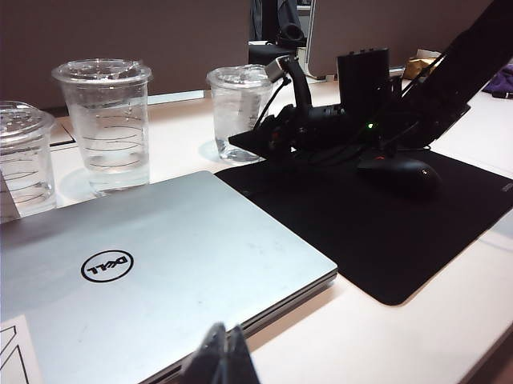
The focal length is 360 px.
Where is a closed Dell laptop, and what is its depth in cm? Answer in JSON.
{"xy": [160, 263], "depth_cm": 31.2}
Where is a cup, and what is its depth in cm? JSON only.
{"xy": [236, 104], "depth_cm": 48.2}
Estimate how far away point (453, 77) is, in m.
0.387
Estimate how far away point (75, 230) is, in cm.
34.6
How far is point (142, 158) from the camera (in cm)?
42.1
